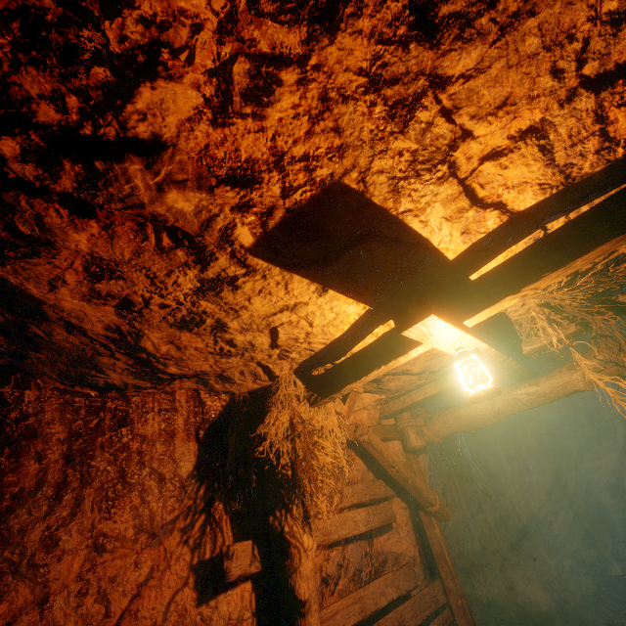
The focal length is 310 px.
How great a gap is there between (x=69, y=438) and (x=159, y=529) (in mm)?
1081

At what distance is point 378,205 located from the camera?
178cm

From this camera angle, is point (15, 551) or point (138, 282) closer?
point (138, 282)

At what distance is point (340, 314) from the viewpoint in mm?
2785

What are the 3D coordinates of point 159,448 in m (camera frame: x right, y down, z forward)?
(-1.43, 1.27, 2.93)

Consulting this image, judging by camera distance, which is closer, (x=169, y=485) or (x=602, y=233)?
(x=602, y=233)

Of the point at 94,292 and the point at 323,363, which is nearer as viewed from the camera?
the point at 94,292

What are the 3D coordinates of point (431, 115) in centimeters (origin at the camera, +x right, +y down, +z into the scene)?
(53, -87, 138)

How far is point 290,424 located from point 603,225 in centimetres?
287

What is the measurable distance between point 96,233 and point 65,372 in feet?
5.38

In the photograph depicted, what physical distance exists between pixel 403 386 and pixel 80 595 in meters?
3.93

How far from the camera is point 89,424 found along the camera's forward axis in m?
2.68

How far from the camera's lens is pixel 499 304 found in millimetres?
2363

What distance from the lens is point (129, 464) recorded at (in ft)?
8.96

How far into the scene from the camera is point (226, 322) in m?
2.48

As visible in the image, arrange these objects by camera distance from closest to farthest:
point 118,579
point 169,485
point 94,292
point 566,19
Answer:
point 566,19, point 94,292, point 118,579, point 169,485

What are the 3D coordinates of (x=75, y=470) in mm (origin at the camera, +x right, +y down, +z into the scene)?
(-1880, 1252, 2480)

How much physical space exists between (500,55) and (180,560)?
13.0ft

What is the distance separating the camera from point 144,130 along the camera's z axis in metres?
1.13

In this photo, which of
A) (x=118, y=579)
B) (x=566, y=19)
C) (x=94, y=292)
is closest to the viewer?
(x=566, y=19)

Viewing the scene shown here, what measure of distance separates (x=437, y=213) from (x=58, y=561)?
350 cm

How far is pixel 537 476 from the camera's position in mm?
10258

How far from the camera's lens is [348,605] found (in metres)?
3.15
